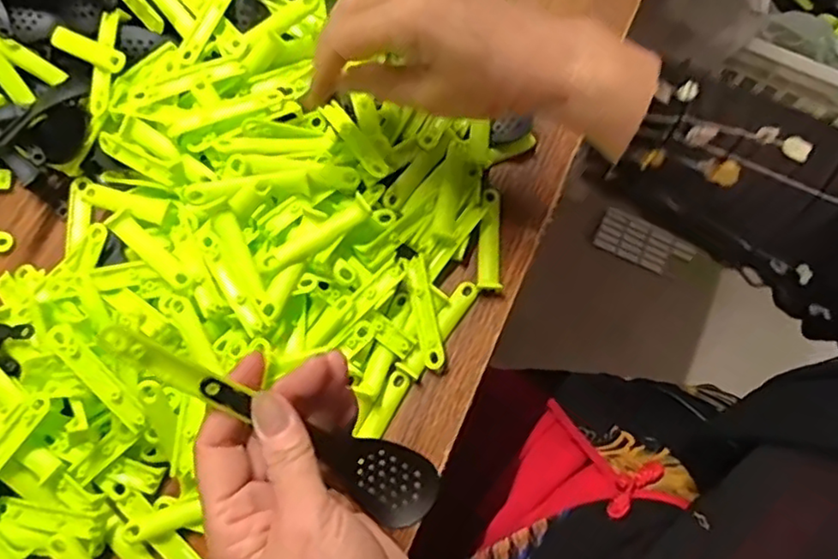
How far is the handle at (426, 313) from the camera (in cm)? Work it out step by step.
Edge pixels: (412, 257), (437, 372)
Physical size across the view ≈ 7.7 cm
Apparent size = sqrt((437 - 412)^2 + (372 - 257)^2) = 118 px
Focal length ≈ 640 px
Distance from the camera = focal length * physical size / apparent size = 640 * 7.7 / 118 = 41.8 cm
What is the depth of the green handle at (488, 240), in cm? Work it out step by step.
Edge pixels: (487, 188), (489, 292)
Physical size across the view ≈ 7.1 cm
Apparent size = sqrt((489 - 487)^2 + (292 - 188)^2) = 104 px
Distance from the camera = focal length * physical size / apparent size = 640 * 7.1 / 104 = 43.7 cm
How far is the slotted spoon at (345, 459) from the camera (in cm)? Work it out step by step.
Edge pixels: (118, 324), (422, 521)
Physical size across the view ≈ 16.9 cm
Apparent size = sqrt((422 - 118)^2 + (521 - 324)^2) = 362 px
Distance from the camera = focal length * physical size / apparent size = 640 * 16.9 / 362 = 29.9 cm
